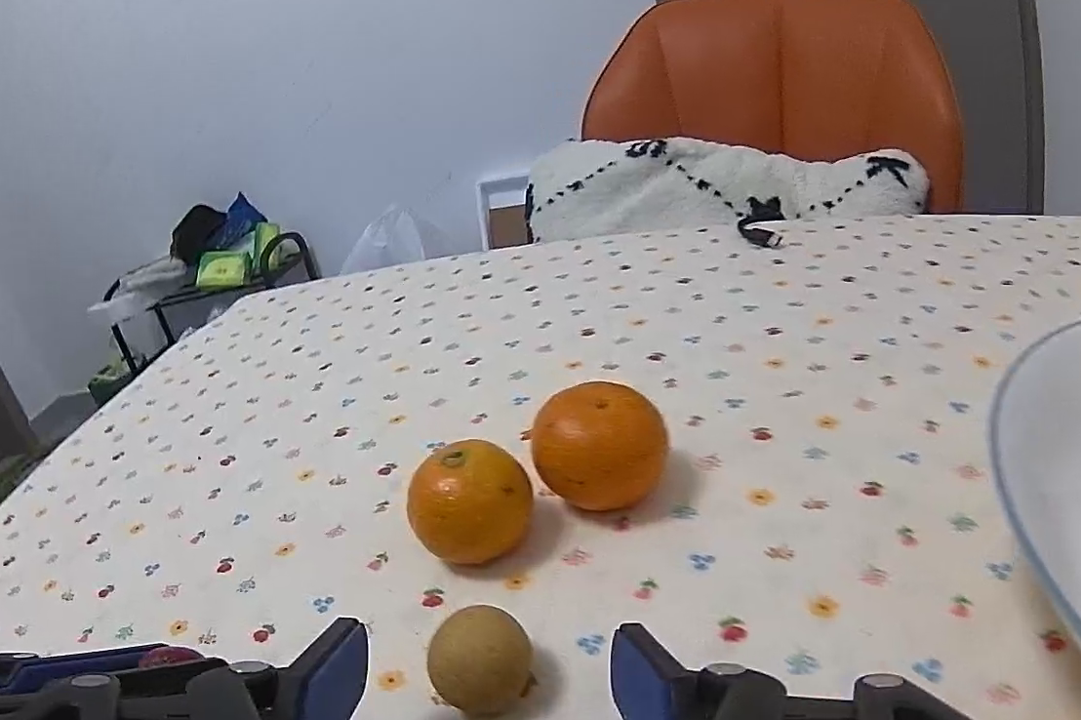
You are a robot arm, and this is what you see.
Q: Find the true width of the small brown round fruit. (Unit: cm)
A: About 2.7 centimetres.
Q: how far apart the small brown round fruit near (479,659) and the white plate near (1053,442)
(Unit: cm)
A: About 17.7 centimetres.
Q: distance camera the small brown round fruit
(Unit: cm)
A: About 17.1 centimetres.
